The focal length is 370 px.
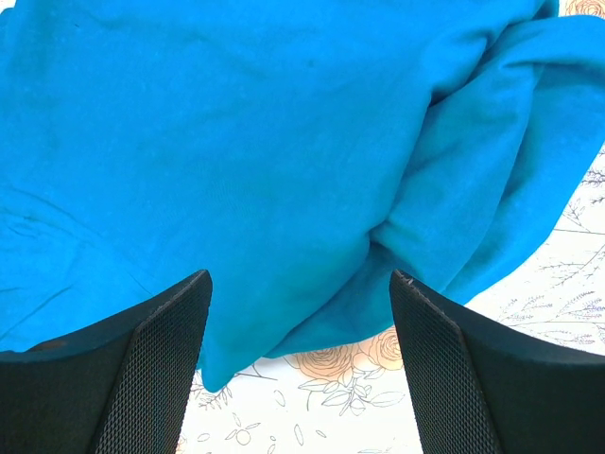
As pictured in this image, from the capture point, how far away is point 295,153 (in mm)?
218

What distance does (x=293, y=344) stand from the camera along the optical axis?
0.20 m

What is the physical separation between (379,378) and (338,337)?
0.182 feet

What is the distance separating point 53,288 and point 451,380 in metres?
0.25

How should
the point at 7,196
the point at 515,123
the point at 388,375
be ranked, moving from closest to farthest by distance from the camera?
the point at 515,123, the point at 388,375, the point at 7,196

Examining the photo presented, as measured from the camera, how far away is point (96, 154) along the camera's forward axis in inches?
9.71

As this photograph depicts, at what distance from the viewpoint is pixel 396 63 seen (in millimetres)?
225

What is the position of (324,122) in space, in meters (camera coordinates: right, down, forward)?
(0.013, -0.063, 0.217)

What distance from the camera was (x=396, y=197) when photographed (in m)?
0.17

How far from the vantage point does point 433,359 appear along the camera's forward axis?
0.10 metres

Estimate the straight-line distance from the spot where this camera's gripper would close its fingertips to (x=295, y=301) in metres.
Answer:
0.03

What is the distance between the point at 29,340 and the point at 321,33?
0.28 metres

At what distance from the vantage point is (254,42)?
23.8 centimetres

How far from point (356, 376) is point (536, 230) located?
0.422 feet

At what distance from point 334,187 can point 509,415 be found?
4.99 inches

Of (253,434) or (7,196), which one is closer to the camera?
(253,434)

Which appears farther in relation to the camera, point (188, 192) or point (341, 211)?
point (188, 192)

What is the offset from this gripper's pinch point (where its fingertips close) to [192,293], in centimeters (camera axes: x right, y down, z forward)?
(-3.6, 0.2, -2.5)

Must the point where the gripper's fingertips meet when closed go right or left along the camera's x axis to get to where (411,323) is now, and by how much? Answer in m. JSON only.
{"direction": "right", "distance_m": 0.037}

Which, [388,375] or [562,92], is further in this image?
[388,375]

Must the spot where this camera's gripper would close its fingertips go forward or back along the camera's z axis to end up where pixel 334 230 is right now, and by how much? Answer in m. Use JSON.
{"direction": "forward", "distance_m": 0.021}

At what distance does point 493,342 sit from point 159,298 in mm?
90

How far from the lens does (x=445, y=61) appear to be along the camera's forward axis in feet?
0.54

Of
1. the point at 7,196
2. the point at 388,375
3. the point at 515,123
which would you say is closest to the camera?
the point at 515,123

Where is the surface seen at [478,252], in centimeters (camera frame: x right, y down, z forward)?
(8.7, 1.0, 18.3)

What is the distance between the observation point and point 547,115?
16.9 centimetres

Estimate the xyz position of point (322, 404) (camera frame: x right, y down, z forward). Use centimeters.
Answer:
(1.2, 10.5, 22.5)
